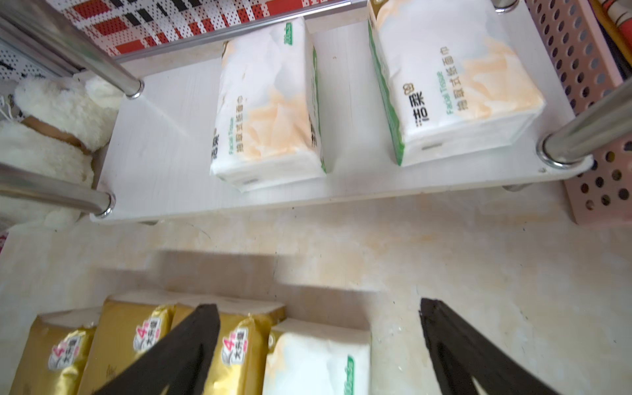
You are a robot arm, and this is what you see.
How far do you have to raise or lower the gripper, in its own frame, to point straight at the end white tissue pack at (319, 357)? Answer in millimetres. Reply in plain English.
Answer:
For the arm to point straight at the end white tissue pack at (319, 357), its up/down shift in the gripper frame is 107 millimetres down.
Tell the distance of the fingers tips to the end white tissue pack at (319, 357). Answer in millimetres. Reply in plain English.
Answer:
The distance from the fingertips to the end white tissue pack at (319, 357) is 117 millimetres.
